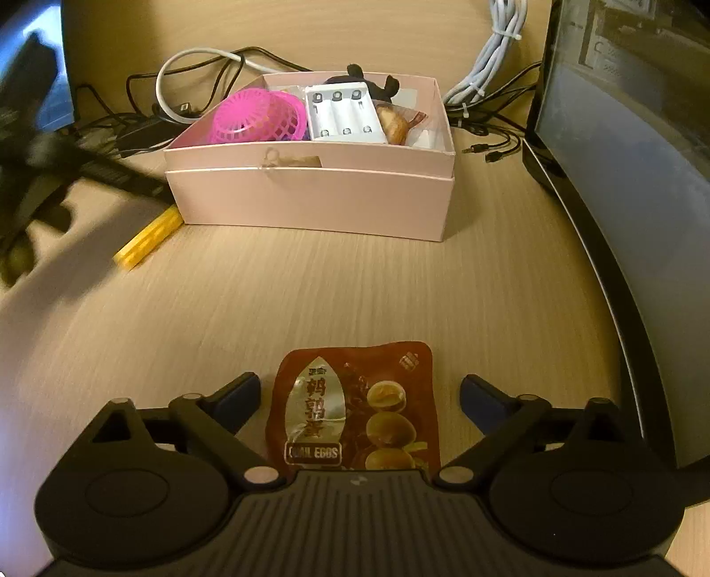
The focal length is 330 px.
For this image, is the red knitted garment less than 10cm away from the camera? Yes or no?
no red knitted garment in this image

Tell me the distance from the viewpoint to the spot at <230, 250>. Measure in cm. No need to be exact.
22cm

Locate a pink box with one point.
<311, 195>

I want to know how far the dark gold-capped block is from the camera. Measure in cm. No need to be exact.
can't see any dark gold-capped block

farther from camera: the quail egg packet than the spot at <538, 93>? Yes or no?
no

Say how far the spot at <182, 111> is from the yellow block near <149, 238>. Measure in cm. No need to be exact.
25cm

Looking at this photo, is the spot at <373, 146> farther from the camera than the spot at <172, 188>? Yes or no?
no

